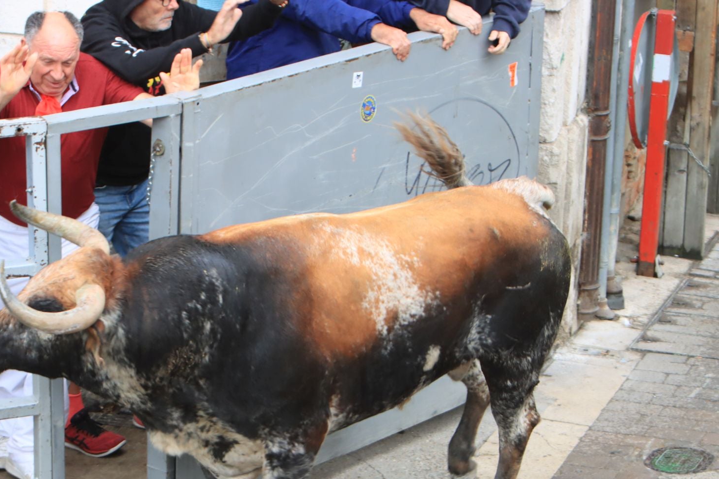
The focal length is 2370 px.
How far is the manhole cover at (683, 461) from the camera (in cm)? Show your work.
Endpoints: (645, 458), (712, 462)
Actual size ≈ 30.6 cm
Size in pixels = √((712 - 645)² + (462 - 458)²) = 67 px
Distance from the camera = focal length × actual size / size in pixels = 2370 × 30.6 / 67 = 1082.4 cm
